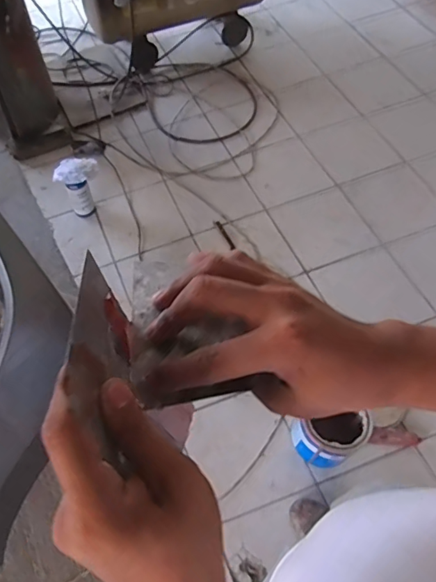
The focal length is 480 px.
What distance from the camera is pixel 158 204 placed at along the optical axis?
6.508 ft

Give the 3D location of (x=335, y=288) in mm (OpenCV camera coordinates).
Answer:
(410, -16, 1809)

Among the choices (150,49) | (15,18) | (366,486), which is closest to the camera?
(366,486)

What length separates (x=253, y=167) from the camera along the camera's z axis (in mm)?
2074

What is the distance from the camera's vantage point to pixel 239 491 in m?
1.42

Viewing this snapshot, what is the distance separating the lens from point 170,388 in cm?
27.8

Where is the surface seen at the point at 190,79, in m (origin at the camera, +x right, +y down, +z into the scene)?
(-0.151, -1.117, 2.488)

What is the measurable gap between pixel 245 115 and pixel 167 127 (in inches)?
14.52

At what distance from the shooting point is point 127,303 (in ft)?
5.72

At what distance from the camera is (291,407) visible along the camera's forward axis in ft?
1.00

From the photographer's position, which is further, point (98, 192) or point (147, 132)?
point (147, 132)

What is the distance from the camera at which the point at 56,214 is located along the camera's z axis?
1.94 meters

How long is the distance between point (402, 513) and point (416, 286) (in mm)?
1579

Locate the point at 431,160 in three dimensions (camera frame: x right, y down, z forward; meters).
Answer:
(0.895, -0.567, 2.181)

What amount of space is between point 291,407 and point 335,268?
1597 millimetres

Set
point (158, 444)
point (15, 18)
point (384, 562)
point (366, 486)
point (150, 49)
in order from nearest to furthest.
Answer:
1. point (158, 444)
2. point (384, 562)
3. point (366, 486)
4. point (15, 18)
5. point (150, 49)

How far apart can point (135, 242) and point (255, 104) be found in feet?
3.28

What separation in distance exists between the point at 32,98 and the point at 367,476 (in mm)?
1927

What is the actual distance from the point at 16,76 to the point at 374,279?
1647 mm

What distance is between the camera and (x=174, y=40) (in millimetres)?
2579

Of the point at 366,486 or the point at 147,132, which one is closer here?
the point at 366,486

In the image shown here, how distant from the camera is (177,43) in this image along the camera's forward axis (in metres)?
2.60
